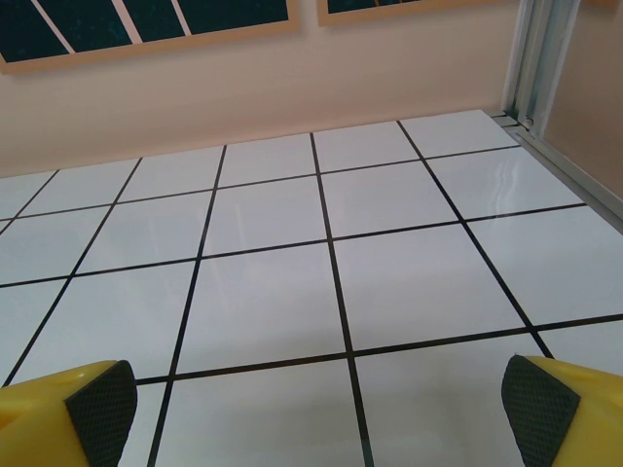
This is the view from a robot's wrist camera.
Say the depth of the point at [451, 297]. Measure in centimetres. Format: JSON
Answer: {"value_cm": 23.5}
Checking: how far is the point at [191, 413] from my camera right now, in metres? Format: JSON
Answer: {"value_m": 0.195}
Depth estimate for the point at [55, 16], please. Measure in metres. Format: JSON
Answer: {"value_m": 0.389}
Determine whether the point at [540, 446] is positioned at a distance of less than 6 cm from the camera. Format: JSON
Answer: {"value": false}
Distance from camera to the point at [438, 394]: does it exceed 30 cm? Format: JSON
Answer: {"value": false}
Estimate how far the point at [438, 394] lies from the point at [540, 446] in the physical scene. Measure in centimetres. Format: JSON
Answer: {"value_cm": 11.6}
